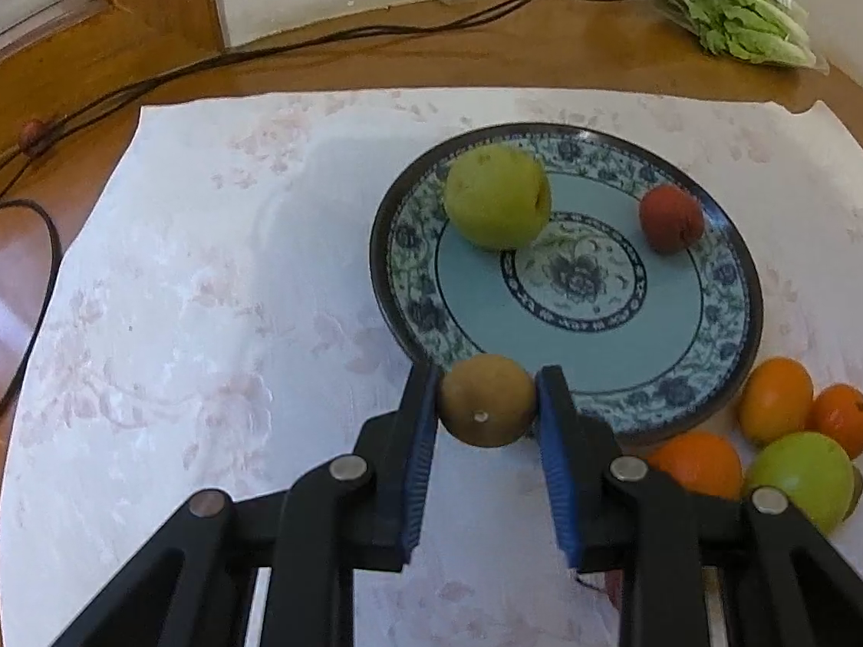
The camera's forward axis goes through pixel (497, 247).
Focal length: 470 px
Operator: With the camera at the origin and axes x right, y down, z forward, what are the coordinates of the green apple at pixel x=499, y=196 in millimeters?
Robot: (6, -26, 180)
